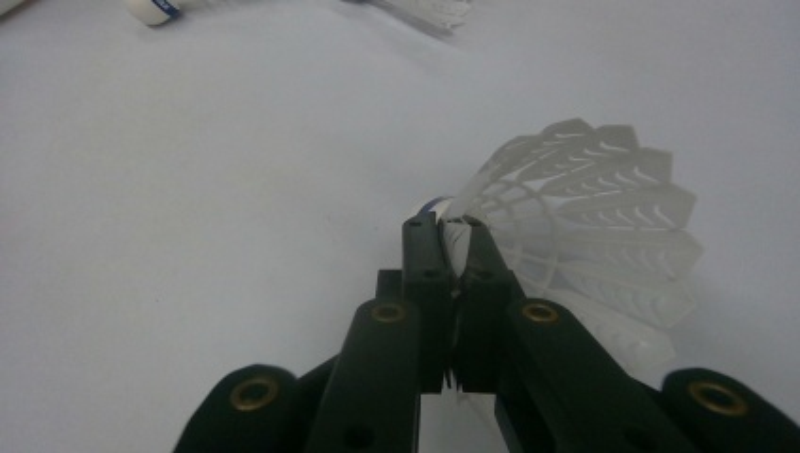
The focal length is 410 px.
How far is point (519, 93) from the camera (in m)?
0.188
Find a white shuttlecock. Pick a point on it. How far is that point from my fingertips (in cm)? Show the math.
Where the fingertips would meet: pixel (431, 250), depth ≈ 11.2 cm
White shuttlecock: pixel (578, 202), depth ≈ 14.7 cm
Forward = object depth − fingertip depth = 14.7 − 11.2 = 3.5 cm
Right of the fingertips ≈ 5.5 cm
Down from the fingertips ≈ -1.5 cm
Straight-line distance = √(forward² + right² + down²) = √(3.5² + 5.5² + (-1.5)²) = 6.7 cm
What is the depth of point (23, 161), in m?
0.200
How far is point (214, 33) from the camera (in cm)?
23.2
